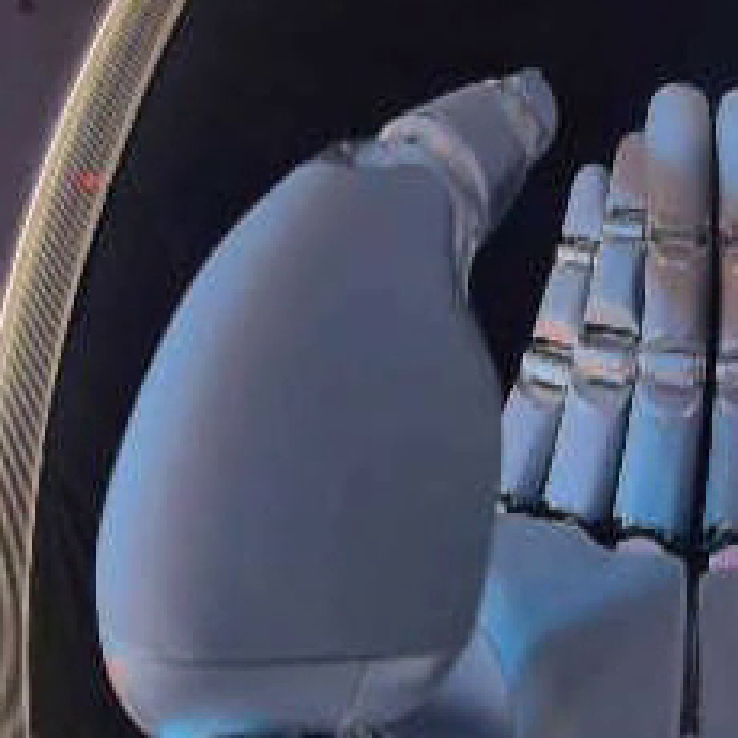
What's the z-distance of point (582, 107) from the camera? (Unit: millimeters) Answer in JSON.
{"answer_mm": 526}
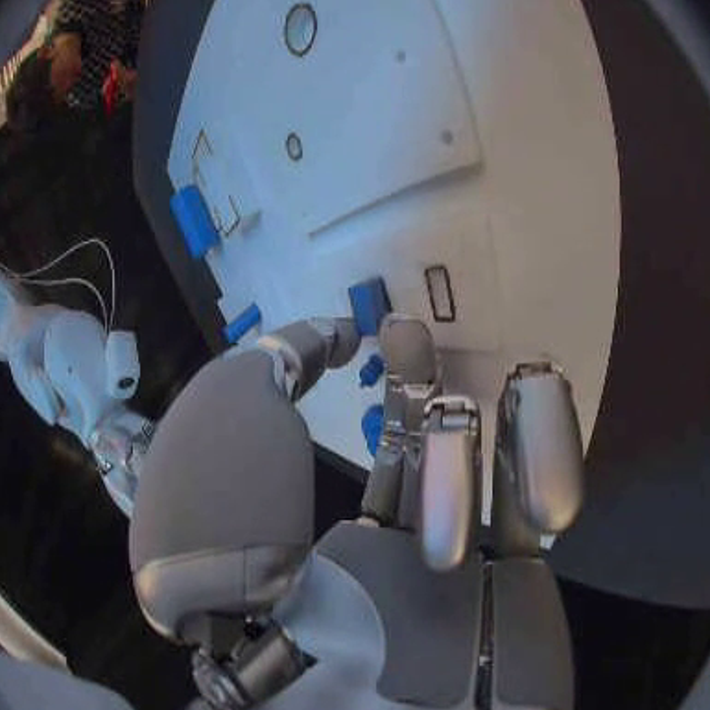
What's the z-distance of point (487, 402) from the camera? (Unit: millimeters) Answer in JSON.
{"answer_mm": 129}
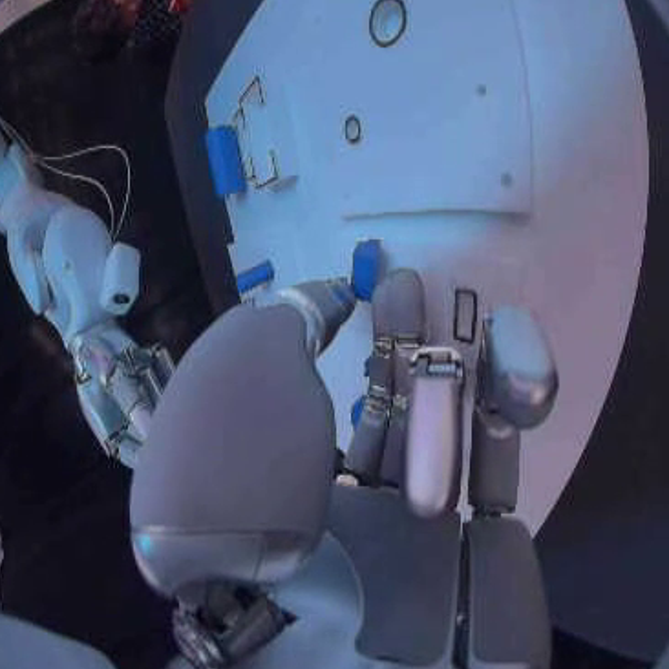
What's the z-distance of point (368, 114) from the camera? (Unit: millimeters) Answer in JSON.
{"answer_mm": 109}
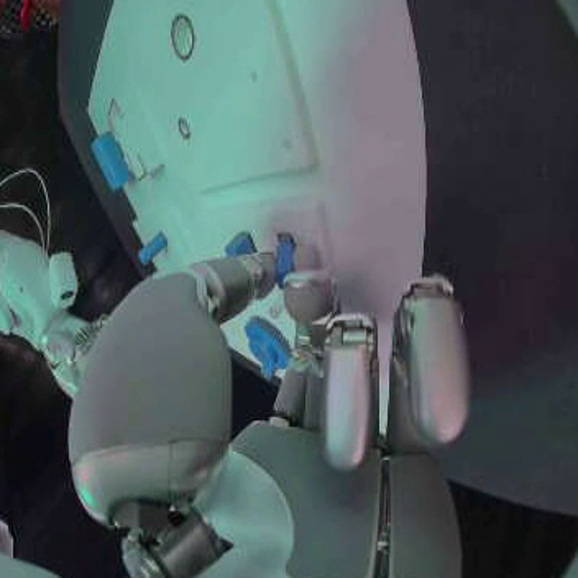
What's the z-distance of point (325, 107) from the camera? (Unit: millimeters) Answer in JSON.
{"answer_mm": 88}
